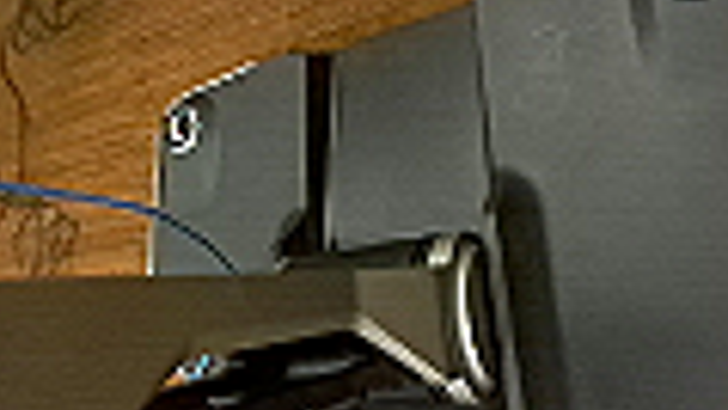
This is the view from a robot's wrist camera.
Input: Give me the range from the camera to the spot at x=639, y=388.
Output: approximately 14.2 inches
Input: Is the spot at x=547, y=333 farther from the camera than the spot at x=3, y=400? Return a boolean.
Output: true
Input: How much distance separates the camera from the spot at x=553, y=388?
Output: approximately 15.1 inches
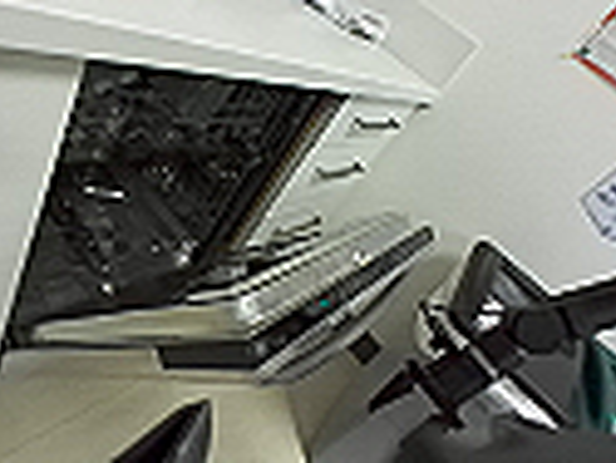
Input: Give me the range from the camera to the spot at x=312, y=130.
Output: approximately 40.2 inches
Input: Is the spot at x=544, y=189 farther from the camera than the spot at x=283, y=189? Return a boolean.
Output: true
Input: How much distance separates the camera from the spot at x=480, y=100?
Output: approximately 51.7 inches
